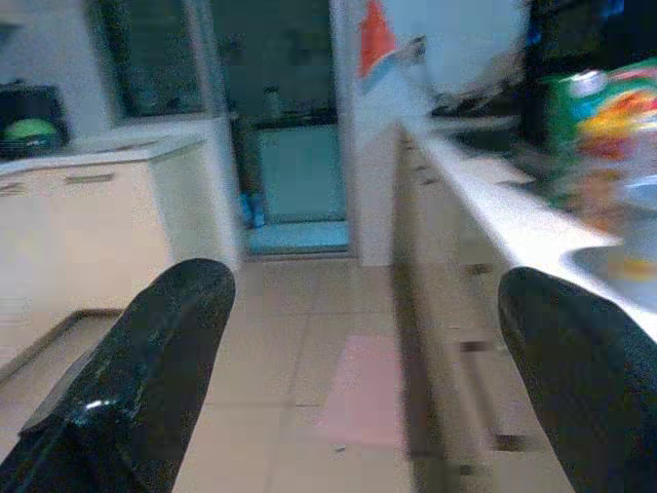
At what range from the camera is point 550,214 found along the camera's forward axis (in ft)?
1.670

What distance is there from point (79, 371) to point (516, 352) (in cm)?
8.7

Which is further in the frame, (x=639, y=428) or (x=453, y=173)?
(x=453, y=173)

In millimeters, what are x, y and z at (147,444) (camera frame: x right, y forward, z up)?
(-28, 64, -30)

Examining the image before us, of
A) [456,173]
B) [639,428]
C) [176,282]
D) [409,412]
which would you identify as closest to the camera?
[639,428]

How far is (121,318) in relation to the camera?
72 mm

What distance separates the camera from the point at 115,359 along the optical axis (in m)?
0.063

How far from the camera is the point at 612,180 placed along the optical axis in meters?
0.409

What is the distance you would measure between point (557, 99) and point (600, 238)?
0.169 meters

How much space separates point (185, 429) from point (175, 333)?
20mm

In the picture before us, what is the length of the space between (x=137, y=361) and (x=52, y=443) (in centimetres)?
1.4

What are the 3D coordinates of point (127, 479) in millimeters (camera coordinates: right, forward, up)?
(-30, 62, -34)

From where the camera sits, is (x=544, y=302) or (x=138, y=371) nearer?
(x=138, y=371)

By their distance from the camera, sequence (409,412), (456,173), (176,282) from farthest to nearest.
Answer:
(409,412), (456,173), (176,282)

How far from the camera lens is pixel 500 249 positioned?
0.441 metres

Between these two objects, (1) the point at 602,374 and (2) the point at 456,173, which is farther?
(2) the point at 456,173

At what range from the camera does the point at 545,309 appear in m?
0.084

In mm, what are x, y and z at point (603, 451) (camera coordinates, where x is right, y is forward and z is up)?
(43, 66, -32)

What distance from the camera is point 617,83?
0.451 m

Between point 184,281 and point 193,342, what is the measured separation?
1.3 cm

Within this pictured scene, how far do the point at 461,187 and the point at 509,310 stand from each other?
596 millimetres

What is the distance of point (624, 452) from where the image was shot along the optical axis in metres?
0.062

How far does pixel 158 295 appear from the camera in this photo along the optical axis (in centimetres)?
7.8
